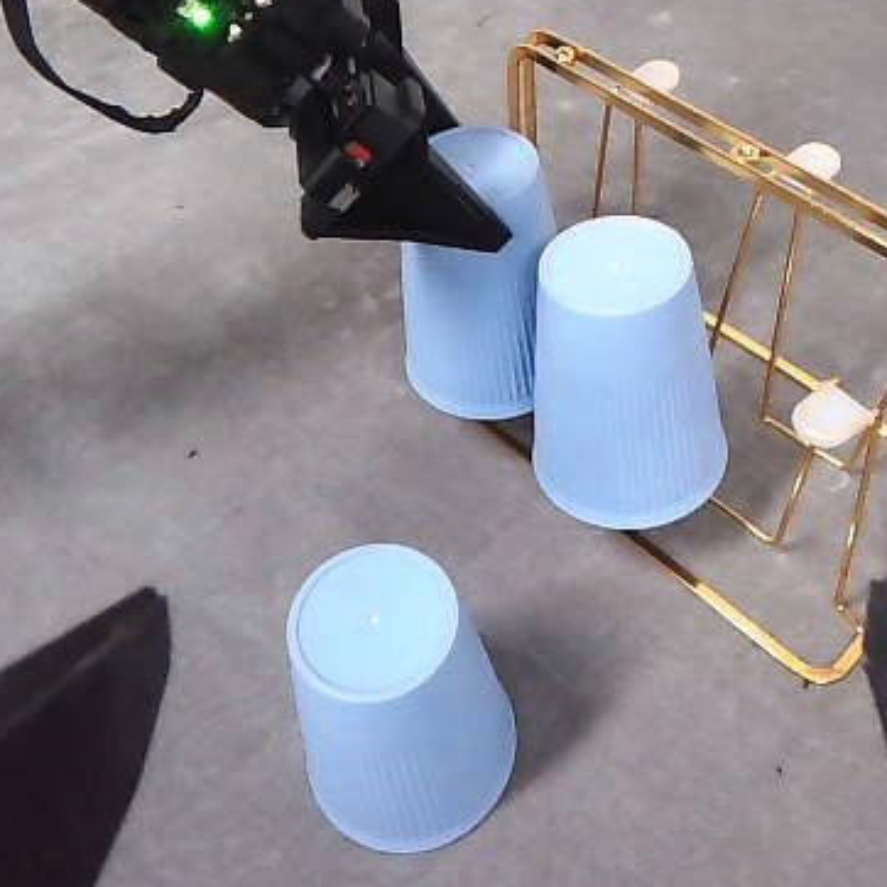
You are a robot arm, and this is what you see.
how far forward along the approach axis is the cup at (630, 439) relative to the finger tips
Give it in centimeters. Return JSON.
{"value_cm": 27.4}
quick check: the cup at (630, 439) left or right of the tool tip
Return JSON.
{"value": "right"}
